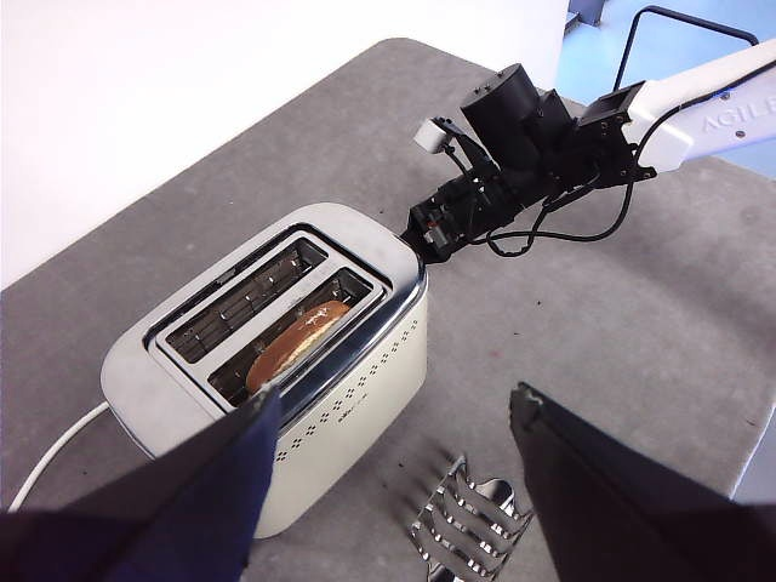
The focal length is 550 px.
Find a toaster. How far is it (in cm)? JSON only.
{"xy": [173, 372], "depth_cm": 40.2}
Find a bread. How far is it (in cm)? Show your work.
Location: (286, 348)
Edges: (246, 384), (338, 302)
Size in the image = √((338 - 246)² + (384 - 302)²) = 123 px
Actual size ≈ 9.6 cm
Depth = focal length · actual size / size in the image = 550 · 9.6 / 123 = 42.9 cm
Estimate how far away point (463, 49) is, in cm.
127.9
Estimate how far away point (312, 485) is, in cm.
47.1
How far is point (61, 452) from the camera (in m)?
0.566
